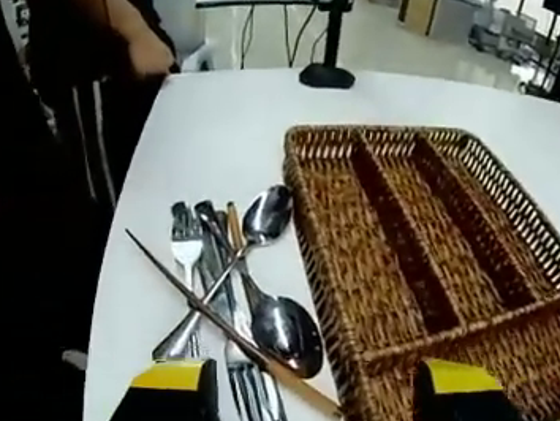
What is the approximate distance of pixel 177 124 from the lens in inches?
17.88

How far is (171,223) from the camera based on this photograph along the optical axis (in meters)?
0.314

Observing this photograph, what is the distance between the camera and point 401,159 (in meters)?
0.400

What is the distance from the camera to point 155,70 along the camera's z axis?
524 millimetres

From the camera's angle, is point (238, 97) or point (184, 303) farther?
point (238, 97)

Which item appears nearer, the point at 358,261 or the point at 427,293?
the point at 427,293

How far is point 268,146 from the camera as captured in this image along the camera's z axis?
417 mm

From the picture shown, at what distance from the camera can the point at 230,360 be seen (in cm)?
21.1

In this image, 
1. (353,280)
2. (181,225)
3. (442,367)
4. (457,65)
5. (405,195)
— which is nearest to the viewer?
(442,367)

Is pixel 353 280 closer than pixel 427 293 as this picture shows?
No

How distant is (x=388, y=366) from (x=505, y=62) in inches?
217.28

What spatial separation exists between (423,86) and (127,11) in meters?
0.581

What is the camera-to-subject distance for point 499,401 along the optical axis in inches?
2.63

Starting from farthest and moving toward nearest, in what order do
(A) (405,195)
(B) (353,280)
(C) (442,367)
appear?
(A) (405,195)
(B) (353,280)
(C) (442,367)

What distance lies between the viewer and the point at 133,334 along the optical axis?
22.8 cm

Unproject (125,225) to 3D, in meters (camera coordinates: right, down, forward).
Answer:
(-0.156, 0.014, 0.311)

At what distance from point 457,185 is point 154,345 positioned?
321mm

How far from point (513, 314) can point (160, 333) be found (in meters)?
0.267

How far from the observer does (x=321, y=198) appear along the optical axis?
1.133ft

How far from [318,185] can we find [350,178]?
41 mm

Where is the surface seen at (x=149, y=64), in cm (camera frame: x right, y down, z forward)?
(-23.0, -25.3, 51.0)

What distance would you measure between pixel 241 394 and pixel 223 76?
0.546 metres

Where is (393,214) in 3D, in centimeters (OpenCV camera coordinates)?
(10.3, 0.3, 29.3)
